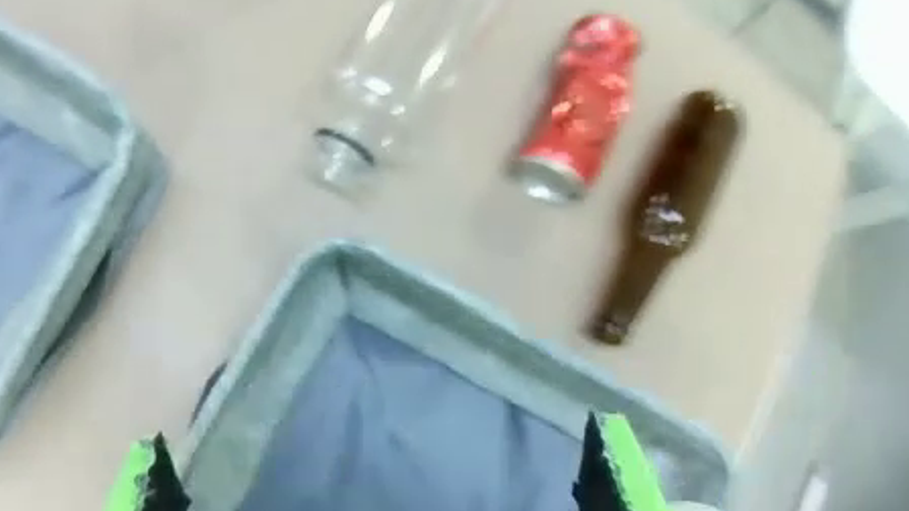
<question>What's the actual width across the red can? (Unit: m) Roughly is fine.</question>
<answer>Roughly 0.05 m.</answer>
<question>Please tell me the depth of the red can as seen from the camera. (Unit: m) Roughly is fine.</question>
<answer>Roughly 0.45 m.</answer>
